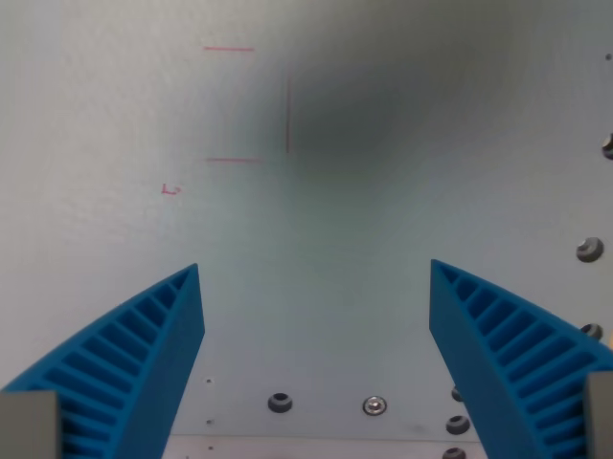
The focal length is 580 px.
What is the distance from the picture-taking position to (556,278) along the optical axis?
39.5cm

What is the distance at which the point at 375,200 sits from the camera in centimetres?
37.2

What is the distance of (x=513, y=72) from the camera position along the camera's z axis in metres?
0.343

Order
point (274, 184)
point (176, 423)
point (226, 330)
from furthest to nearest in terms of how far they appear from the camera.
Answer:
point (176, 423), point (226, 330), point (274, 184)

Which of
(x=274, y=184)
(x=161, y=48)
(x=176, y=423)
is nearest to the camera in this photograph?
(x=161, y=48)

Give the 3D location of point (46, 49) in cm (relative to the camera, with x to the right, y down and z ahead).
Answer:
(-14.9, -11.1, 33.4)

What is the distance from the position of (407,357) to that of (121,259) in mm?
210

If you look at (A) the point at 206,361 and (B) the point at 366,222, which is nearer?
(B) the point at 366,222

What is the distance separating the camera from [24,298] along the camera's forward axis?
0.397 meters

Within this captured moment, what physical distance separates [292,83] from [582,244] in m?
0.217

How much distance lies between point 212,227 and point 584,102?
0.790ft

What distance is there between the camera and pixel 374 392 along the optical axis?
429 mm

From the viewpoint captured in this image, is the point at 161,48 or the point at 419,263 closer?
the point at 161,48

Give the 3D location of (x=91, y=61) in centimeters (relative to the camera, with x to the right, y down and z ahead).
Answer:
(-12.4, -10.4, 33.7)

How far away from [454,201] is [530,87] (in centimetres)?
8.0

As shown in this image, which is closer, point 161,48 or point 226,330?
point 161,48

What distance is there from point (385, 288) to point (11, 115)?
25.7cm

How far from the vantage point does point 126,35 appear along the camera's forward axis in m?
0.332

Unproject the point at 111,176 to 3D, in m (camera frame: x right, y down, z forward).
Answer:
(-0.122, -0.041, 0.364)

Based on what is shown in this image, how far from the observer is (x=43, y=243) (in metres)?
0.381

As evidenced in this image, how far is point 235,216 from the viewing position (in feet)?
1.231

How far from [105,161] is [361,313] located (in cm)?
19.5

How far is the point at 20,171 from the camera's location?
0.362 metres
